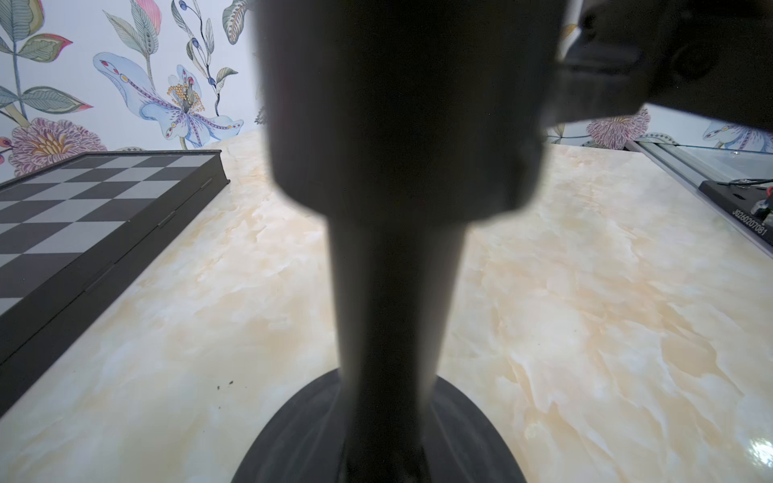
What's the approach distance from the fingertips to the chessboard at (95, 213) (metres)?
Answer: 0.127 m.
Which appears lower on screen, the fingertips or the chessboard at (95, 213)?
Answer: The fingertips.
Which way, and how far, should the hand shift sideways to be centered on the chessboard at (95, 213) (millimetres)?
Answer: 217 mm left.
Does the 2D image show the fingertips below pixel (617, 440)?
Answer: No.
